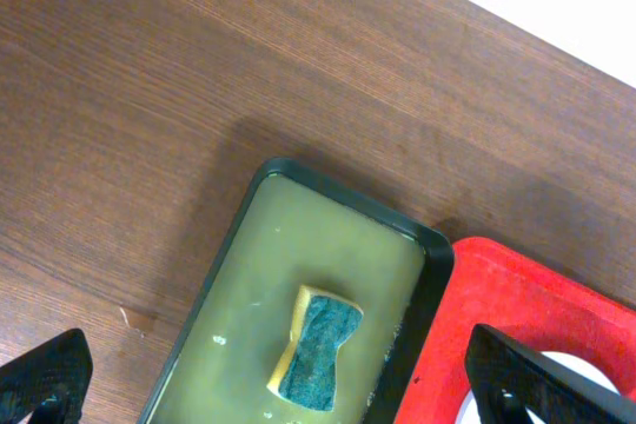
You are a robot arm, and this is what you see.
- the red tray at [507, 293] along-axis offset from the gripper tips: 9.2 inches
- lateral correction for the red tray: right
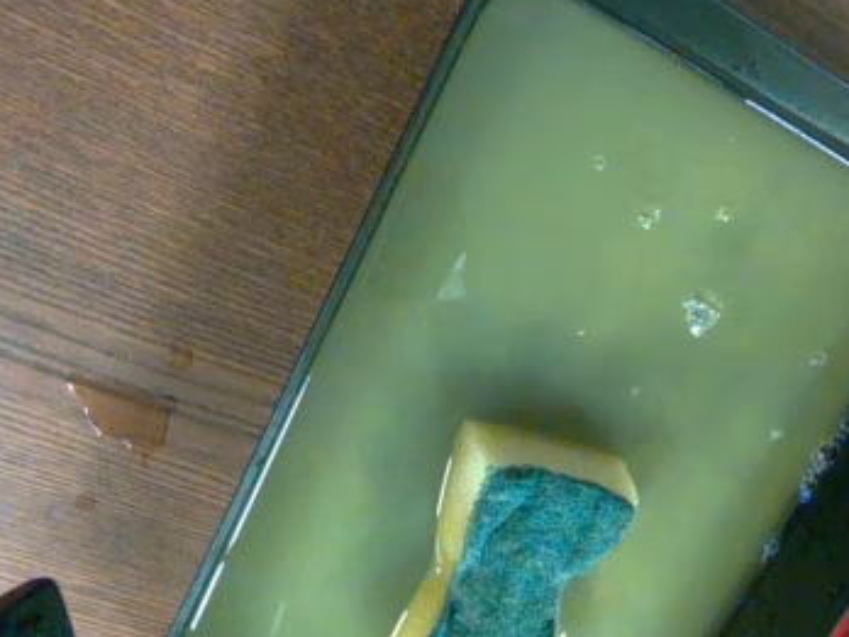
- the sponge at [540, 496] along-axis offset from the gripper tips: 4.6 inches
- lateral correction for the sponge: right
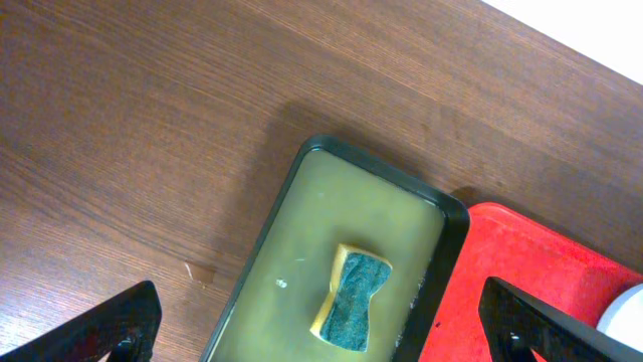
- the red tray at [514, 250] along-axis offset from the gripper tips: 9.2 inches
- lateral correction for the sponge: right
